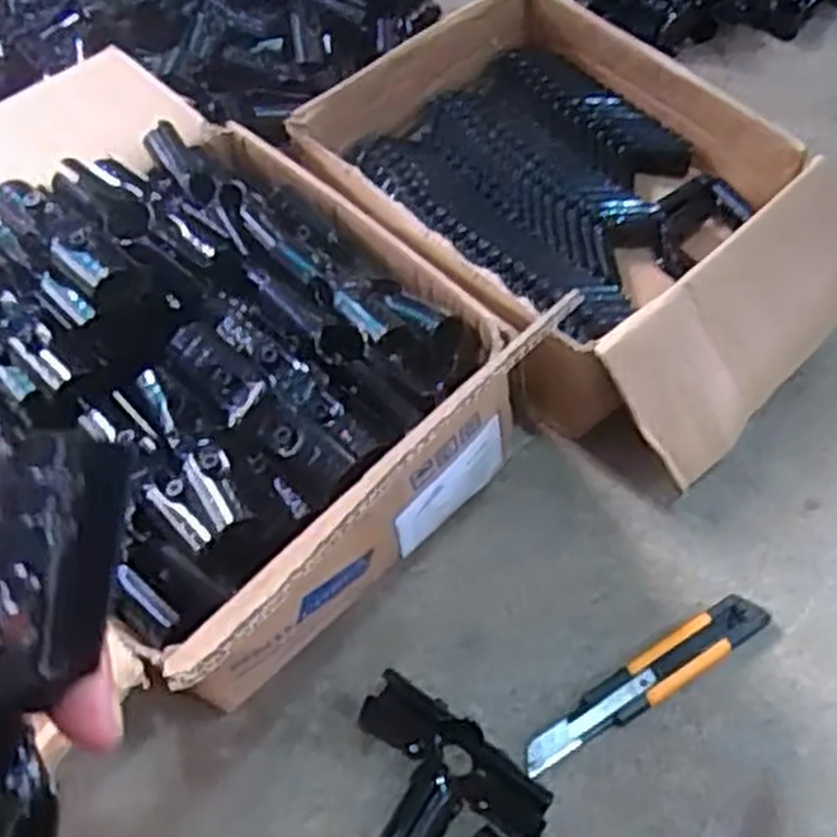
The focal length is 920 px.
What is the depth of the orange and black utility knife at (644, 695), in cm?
62.1
